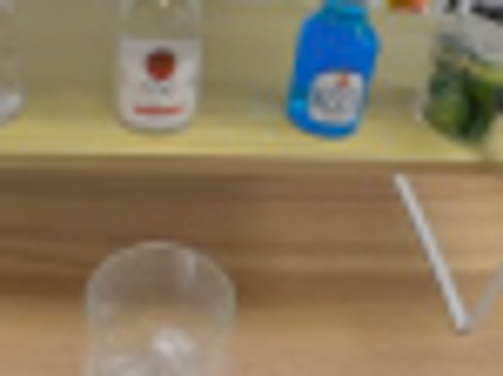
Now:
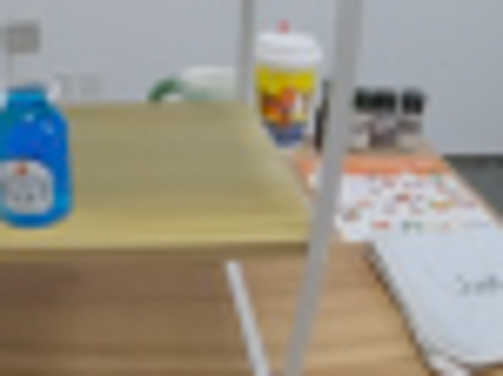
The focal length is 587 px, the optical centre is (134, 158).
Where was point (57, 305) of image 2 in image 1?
[241, 202]
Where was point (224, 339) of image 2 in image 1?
[403, 238]
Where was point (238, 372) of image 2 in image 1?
[423, 272]
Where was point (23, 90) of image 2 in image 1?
[350, 1]
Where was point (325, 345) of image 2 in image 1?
[486, 250]
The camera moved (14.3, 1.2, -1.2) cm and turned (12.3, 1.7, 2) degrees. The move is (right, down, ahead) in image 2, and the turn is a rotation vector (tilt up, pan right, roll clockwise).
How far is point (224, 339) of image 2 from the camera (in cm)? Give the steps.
In image 1: (403, 238)
Lens distortion: too large to triangulate
Depth ≈ 44.0 cm
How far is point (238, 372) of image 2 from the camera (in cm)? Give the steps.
In image 1: (423, 272)
Lens distortion: too large to triangulate
Depth ≈ 40.7 cm
